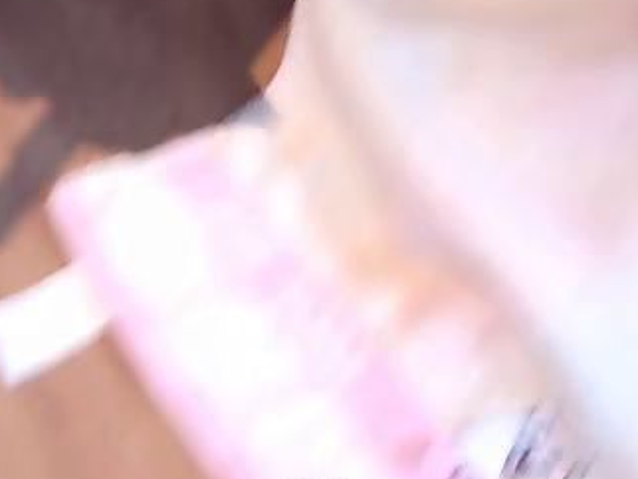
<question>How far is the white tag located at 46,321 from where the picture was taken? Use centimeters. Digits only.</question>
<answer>30.1</answer>
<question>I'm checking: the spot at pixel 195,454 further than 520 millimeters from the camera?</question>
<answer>no</answer>
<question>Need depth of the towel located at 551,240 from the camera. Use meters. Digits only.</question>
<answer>0.273</answer>
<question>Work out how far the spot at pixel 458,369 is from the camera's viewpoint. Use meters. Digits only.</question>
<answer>0.275</answer>
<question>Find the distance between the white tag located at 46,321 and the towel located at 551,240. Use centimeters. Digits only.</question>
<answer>16.7</answer>
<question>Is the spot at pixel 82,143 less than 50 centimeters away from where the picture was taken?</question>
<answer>yes</answer>
